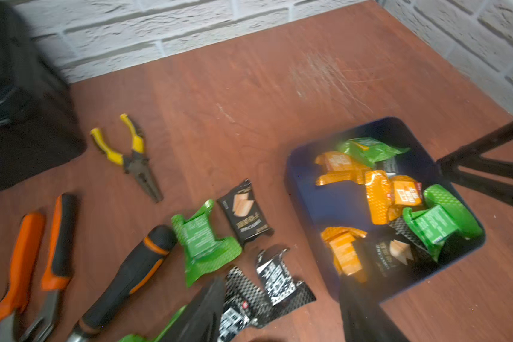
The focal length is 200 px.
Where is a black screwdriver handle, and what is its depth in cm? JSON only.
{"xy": [142, 262], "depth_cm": 22.2}
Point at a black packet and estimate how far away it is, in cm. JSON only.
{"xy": [238, 203], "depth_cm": 27.6}
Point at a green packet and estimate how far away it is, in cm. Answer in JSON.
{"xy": [210, 253], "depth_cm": 24.3}
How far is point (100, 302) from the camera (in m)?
0.211
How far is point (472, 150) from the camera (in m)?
0.168
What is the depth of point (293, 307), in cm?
21.7
